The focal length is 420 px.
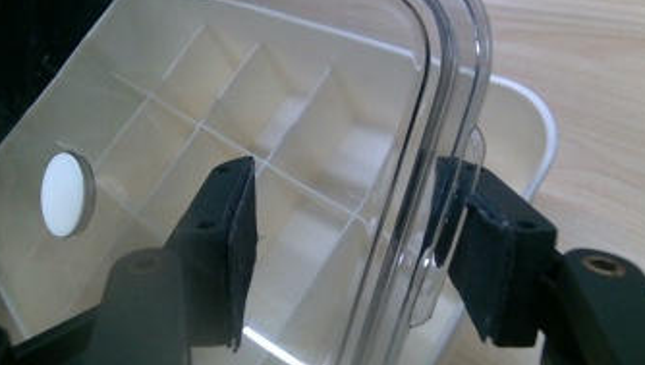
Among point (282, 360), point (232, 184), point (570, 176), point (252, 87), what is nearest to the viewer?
point (232, 184)

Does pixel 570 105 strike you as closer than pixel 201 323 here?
No

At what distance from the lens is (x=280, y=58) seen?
0.248 m

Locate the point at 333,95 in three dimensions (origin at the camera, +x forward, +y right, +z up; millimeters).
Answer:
(228, 6, 48)

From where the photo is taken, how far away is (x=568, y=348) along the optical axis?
2.63 inches

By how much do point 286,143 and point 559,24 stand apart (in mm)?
168

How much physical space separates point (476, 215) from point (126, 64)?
0.293 m

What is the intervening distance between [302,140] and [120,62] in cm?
16.7

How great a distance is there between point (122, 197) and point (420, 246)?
235 mm

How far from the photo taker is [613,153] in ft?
0.658

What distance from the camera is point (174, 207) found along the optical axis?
24.3 centimetres

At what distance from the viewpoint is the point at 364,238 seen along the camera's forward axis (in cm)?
19.0

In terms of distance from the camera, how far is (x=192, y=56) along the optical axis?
0.914ft

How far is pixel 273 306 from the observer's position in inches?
9.07

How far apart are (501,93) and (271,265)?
150mm

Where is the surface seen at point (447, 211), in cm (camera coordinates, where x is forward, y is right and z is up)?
(8.6, 2.5, -0.6)

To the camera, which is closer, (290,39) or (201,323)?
(201,323)

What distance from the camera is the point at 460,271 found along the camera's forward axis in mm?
87

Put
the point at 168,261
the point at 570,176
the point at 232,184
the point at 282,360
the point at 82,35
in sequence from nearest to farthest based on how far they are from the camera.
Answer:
1. the point at 168,261
2. the point at 232,184
3. the point at 282,360
4. the point at 570,176
5. the point at 82,35

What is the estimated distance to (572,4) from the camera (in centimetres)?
23.7

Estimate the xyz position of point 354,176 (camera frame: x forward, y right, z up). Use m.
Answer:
(0.241, 0.018, 0.004)

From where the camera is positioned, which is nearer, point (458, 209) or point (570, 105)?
point (458, 209)

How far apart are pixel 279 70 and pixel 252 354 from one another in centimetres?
16.4
